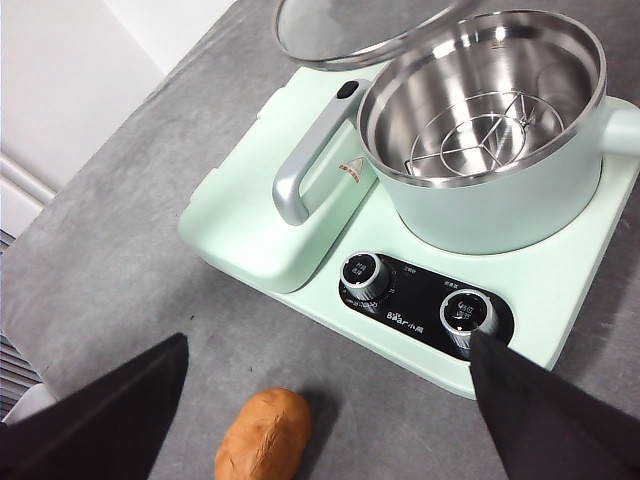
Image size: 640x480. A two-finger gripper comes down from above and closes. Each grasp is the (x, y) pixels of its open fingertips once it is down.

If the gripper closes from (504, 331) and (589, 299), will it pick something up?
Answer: No

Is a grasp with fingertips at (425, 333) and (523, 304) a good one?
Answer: Yes

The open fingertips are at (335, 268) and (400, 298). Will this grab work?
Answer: Yes

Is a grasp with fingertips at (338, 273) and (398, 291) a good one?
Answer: Yes

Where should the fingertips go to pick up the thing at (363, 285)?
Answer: [[346, 304], [387, 256]]

